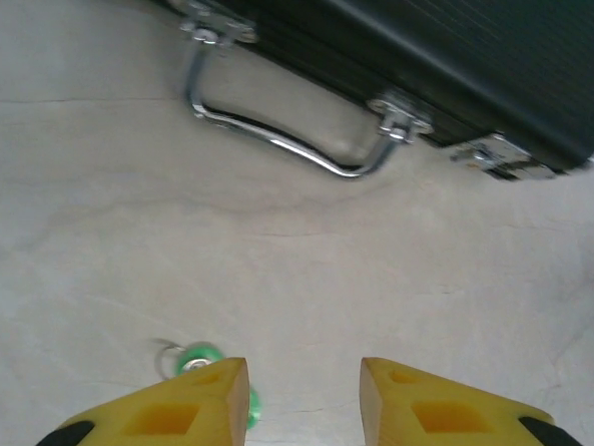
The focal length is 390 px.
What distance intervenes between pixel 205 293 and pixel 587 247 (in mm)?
282

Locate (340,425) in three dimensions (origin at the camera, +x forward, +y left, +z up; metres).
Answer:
(0.205, -0.023, -0.107)

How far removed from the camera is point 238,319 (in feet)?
0.608

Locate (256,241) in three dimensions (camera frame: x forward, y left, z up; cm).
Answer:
(18.9, 1.9, -0.9)

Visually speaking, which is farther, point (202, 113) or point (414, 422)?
point (202, 113)

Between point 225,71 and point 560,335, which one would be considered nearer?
point 225,71

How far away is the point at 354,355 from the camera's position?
0.685 feet

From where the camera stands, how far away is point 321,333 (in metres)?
0.202

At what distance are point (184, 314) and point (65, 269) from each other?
2.03 inches

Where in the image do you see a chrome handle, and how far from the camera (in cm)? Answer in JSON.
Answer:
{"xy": [287, 149], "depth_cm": 18.7}

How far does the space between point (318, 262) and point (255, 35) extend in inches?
4.27

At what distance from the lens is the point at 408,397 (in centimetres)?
6.9

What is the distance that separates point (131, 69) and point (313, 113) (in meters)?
0.086

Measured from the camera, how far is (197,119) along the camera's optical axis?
0.590 ft

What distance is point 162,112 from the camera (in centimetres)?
17.4

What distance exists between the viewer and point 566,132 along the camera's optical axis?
18.2cm

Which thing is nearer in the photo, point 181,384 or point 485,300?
point 181,384

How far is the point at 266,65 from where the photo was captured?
19.2 centimetres
